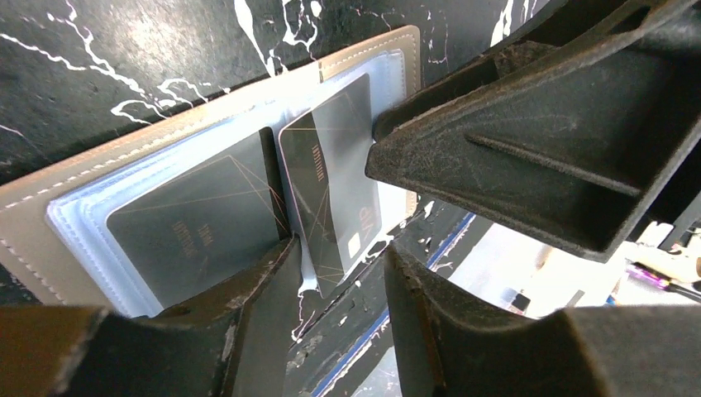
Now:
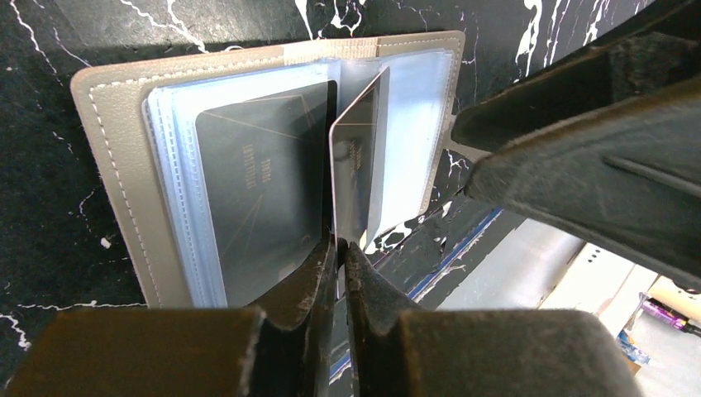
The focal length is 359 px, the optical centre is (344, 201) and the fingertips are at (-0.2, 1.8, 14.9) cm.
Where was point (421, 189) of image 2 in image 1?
[400, 196]
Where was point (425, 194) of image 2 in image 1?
[409, 200]
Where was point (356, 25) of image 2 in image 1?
[312, 39]
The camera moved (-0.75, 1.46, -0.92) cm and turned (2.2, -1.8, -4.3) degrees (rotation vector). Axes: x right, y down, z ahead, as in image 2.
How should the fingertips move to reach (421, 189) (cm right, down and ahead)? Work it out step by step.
Same point in image 1: (400, 196)
Lens distortion: small
Without the rotation = (400, 196) rotated by (-2.2, 1.8, 4.3) degrees = (411, 214)
Parallax in y = 214 - 189 = 25 px
Pixels from centre = 214 - 201 = 13 px
Depth = (focal length · move down - pixels from centre · move ahead) / parallax = (359 · 1.46 - 13 · (-0.92)) / 25 = (524.14 - (-11.96)) / 25 = 536.1 / 25 = 21.4 cm
Right of the camera = (x - centre x) · depth / focal length = (421 - 344) · 21.4 / 359 = 4.6 cm
Down from the camera = (y - centre y) · depth / focal length = (189 - 201) · 21.4 / 359 = -0.7 cm
Offset = (right, down, depth) - fingertips = (4.6, -0.7, 21.4) - (-0.2, 1.8, 14.9) = (4.8, -2.5, 6.5) cm
Would the fingertips close on that exact spot? no
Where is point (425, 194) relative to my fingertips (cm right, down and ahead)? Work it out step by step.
Same point in image 1: (409, 200)
Lens distortion: small
Without the rotation = (409, 200) rotated by (-2.2, 1.8, 4.3) degrees = (420, 219)
Parallax in y = 219 - 194 = 25 px
Pixels from centre = 219 - 201 = 18 px
Depth = (focal length · move down - pixels from centre · move ahead) / parallax = (359 · 1.46 - 18 · (-0.92)) / 25 = (524.14 - (-16.56)) / 25 = 540.7 / 25 = 21.6 cm
Right of the camera = (x - centre x) · depth / focal length = (425 - 344) · 21.6 / 359 = 4.9 cm
Down from the camera = (y - centre y) · depth / focal length = (194 - 201) · 21.6 / 359 = -0.4 cm
Offset = (right, down, depth) - fingertips = (4.9, -0.4, 21.6) - (-0.2, 1.8, 14.9) = (5.1, -2.2, 6.7) cm
Would the fingertips close on that exact spot? no
